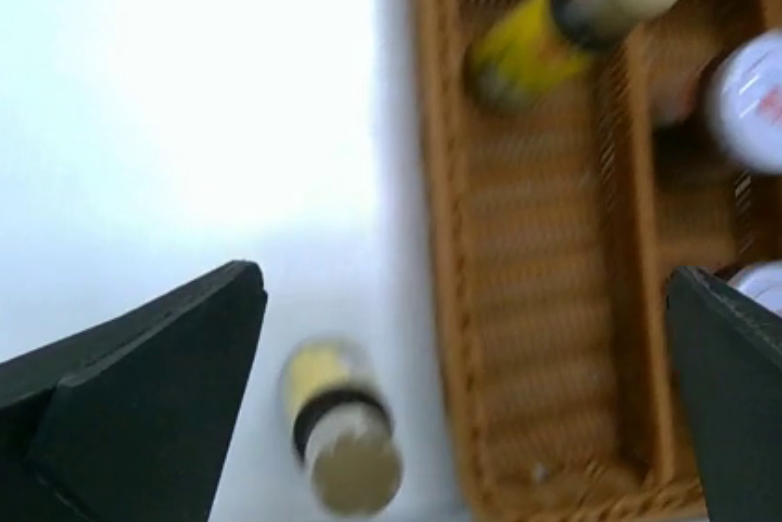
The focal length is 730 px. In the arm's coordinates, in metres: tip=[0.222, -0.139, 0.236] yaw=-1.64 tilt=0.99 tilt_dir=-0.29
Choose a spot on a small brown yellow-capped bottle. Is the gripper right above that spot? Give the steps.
Small brown yellow-capped bottle: pixel (578, 26)
Spot straight below the gripper: (334, 260)
Error right in the image: about 0.074 m
Error up in the image: about 0.089 m
Image right, in the arm's axes = (cos(yaw), sin(yaw)) = (cos(-1.64), sin(-1.64)) = (-0.069, -0.998)
Image up, in the arm's axes = (-sin(yaw), cos(yaw)) = (0.998, -0.069)
Move = error right * image right + error up * image up = 0.074 * (-0.069, -0.998) + 0.089 * (0.998, -0.069) = (0.084, -0.080) m
New position = tip + move = (0.222, -0.139) + (0.084, -0.080) = (0.306, -0.219) m
Distance to move = sqrt(0.084^2 + (-0.080)^2) = 0.116 m
Lined up (within 0.02 m)? 0.116 >= 0.02, so no
